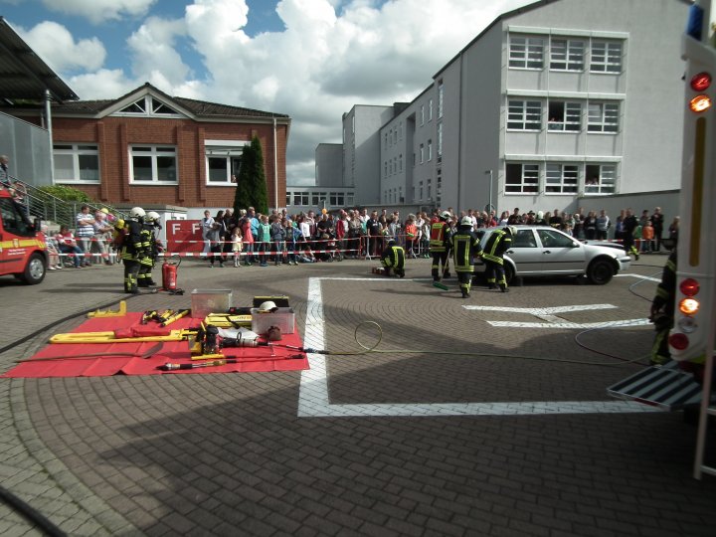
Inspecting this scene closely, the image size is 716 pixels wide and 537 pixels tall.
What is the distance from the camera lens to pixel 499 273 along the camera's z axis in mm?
12617

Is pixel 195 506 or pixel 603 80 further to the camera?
pixel 603 80

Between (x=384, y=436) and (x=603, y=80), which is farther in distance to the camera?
(x=603, y=80)

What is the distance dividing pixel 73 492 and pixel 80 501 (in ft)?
0.50

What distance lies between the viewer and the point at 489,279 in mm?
12945

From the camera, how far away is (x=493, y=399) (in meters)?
5.30

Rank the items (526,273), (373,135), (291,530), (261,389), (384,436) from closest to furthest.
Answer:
1. (291,530)
2. (384,436)
3. (261,389)
4. (526,273)
5. (373,135)

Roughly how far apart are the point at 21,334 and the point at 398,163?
4954 cm

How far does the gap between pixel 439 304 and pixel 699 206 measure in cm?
753

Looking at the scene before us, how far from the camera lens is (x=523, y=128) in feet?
95.5

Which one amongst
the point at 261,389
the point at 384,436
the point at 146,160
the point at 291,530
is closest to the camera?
the point at 291,530

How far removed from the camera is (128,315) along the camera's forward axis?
904cm

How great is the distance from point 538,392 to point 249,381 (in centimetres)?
336

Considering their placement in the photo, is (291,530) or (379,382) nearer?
(291,530)

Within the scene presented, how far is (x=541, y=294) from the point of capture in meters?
12.4

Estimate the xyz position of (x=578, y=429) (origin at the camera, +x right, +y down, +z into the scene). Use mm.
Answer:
(2070, 1509, 4582)

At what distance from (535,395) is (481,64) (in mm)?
30120

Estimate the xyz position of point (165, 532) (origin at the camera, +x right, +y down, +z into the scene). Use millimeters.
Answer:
(-1181, 1620, 2992)

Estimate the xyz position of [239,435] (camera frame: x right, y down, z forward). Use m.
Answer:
(-1.05, 1.47, 4.30)

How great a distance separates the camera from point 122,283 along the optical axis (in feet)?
43.6

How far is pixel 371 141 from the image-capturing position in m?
64.9

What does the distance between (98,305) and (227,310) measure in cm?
329

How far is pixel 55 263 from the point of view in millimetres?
16172
